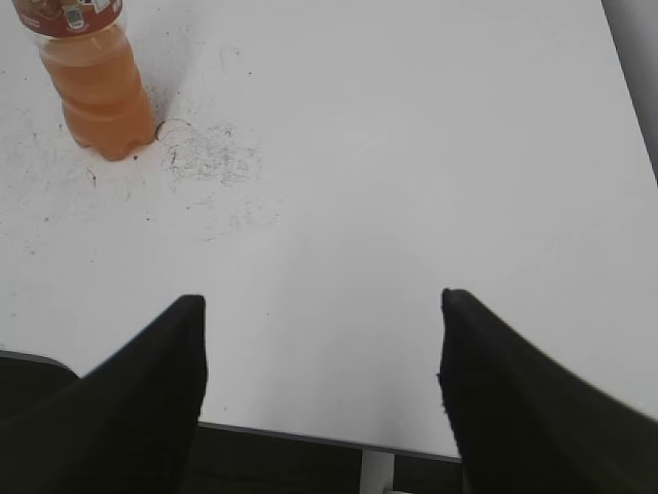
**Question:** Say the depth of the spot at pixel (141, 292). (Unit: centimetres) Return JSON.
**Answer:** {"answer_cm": 32.9}

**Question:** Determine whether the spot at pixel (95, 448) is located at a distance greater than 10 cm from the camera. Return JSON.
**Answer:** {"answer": false}

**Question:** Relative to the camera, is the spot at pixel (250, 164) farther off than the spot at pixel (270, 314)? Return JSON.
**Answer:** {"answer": true}

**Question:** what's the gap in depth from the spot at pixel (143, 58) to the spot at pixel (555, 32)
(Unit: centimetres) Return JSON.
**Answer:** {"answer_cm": 6.7}

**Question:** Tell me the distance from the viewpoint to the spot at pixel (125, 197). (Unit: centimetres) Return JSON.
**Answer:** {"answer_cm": 36.8}

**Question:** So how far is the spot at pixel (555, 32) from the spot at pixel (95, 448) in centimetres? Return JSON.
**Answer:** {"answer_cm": 56.2}

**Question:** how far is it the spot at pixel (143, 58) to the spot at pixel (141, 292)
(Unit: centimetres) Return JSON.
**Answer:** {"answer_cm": 22.7}

